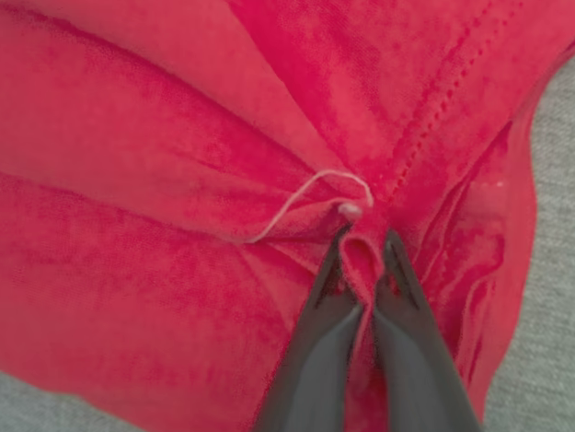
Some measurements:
Now determine: pixel (447,62) or pixel (199,190), which is farther from the camera?
pixel (199,190)

Work out how far pixel (290,251) is from the camera's viewpoint. [cm] No need to be exact. Number only.
11

Which one is closer to the lens, pixel (110,269) or pixel (343,32), in this image?
pixel (343,32)

Can you tell how far pixel (347,148) is from the camera (cm)? No need to be exact. Number only.
10

distance from camera to pixel (189,58) (cm)? No need to be exact. Number only.
11

